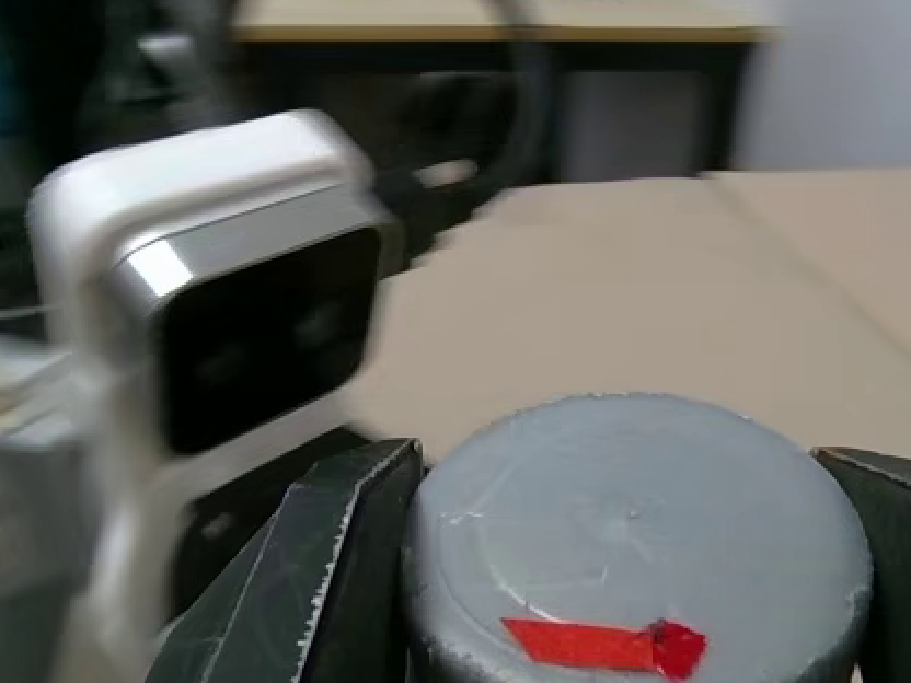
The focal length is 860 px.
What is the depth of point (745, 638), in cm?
7.4
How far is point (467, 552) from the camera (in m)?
0.083
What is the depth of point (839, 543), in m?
0.083
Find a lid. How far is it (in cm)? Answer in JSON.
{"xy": [636, 576], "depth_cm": 8.0}
